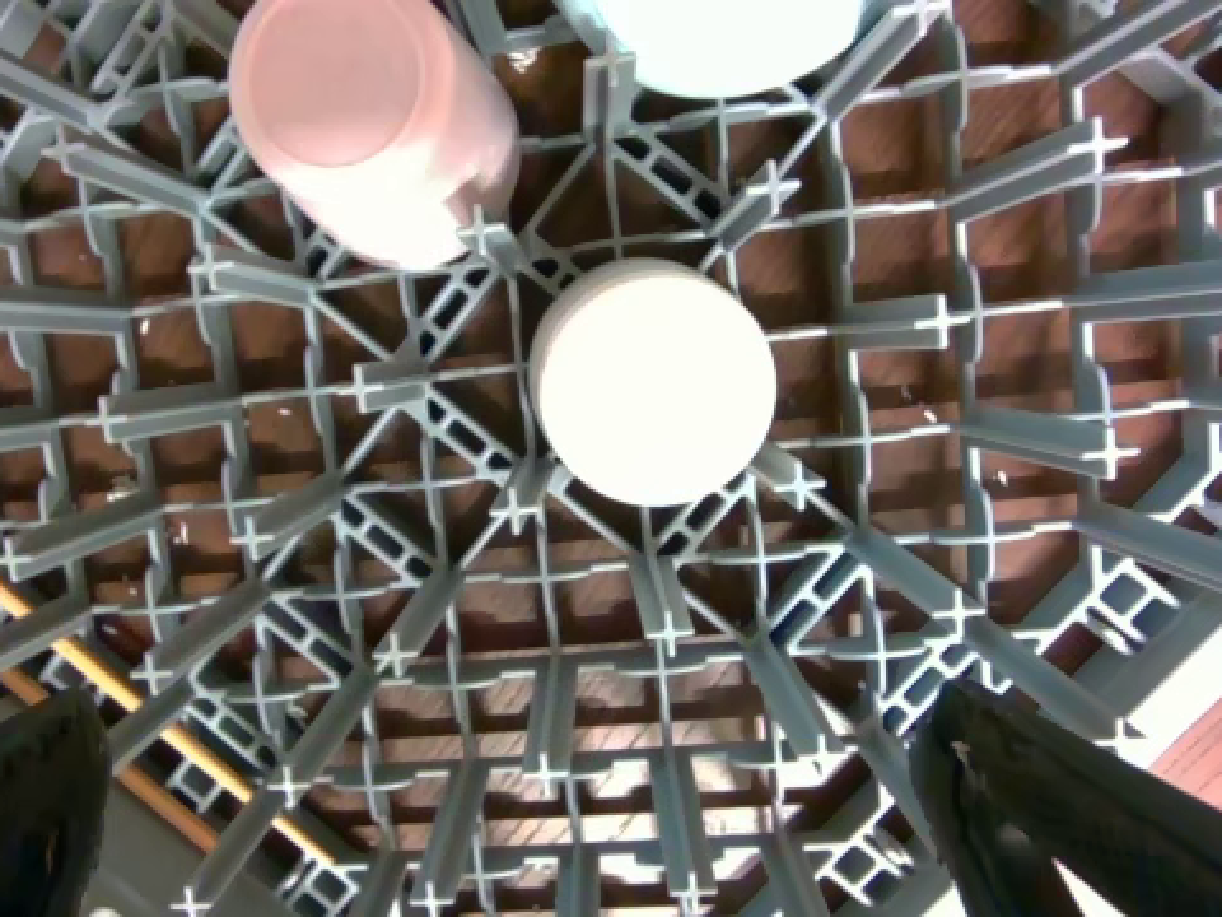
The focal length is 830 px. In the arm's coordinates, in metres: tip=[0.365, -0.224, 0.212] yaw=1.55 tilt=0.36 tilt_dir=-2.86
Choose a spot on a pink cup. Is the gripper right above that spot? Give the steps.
Pink cup: pixel (372, 115)
Spot straight below the gripper: (566, 502)
Offset right in the picture ≈ -0.042 m
Offset up in the picture ≈ 0.105 m
Picture right, in the arm's axes = (cos(yaw), sin(yaw)) = (cos(1.55), sin(1.55)) = (0.021, 1.000)
Picture up, in the arm's axes = (-sin(yaw), cos(yaw)) = (-1.000, 0.021)
Move = offset right × picture right + offset up × picture up = -0.042 × (0.021, 1.000) + 0.105 × (-1.000, 0.021) = (-0.106, -0.040) m
New position = tip + move = (0.365, -0.224) + (-0.106, -0.040) = (0.259, -0.264) m
Distance to move = √((-0.106)² + (-0.040)²) = 0.113 m
Lined up (within 0.02 m)? 0.113 ≥ 0.02, so no
